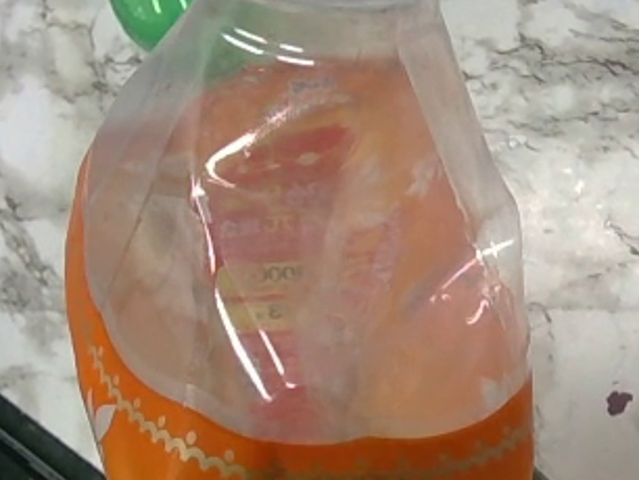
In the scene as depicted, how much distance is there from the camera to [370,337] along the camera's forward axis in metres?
0.093

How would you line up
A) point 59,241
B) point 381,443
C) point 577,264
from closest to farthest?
point 381,443, point 577,264, point 59,241

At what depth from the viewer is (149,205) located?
9.7cm

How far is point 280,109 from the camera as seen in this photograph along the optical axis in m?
0.100

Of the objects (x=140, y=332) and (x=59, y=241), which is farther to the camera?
(x=59, y=241)

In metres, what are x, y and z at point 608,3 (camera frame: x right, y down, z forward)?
(0.107, -0.087, 0.304)

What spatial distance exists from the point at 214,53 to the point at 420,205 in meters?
0.031

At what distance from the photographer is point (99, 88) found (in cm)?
47.2

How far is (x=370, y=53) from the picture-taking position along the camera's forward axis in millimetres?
102

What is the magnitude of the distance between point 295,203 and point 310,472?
0.103 ft

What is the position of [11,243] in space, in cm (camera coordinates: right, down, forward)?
(-17.8, 0.3, 49.6)

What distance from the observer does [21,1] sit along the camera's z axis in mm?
533

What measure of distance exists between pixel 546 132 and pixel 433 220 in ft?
0.731

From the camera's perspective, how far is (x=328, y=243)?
0.096m

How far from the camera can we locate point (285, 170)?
9.8 centimetres

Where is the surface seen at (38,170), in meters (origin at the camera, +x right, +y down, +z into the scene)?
(-0.160, -0.039, 0.493)

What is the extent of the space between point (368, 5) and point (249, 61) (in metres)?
0.016

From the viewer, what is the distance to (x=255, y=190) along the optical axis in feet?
0.317

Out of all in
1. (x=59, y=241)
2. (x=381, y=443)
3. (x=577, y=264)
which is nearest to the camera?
(x=381, y=443)

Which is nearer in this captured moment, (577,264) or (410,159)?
(410,159)

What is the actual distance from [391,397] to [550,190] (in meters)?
0.230

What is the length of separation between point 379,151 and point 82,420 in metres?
0.369

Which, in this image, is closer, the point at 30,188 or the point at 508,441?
the point at 508,441
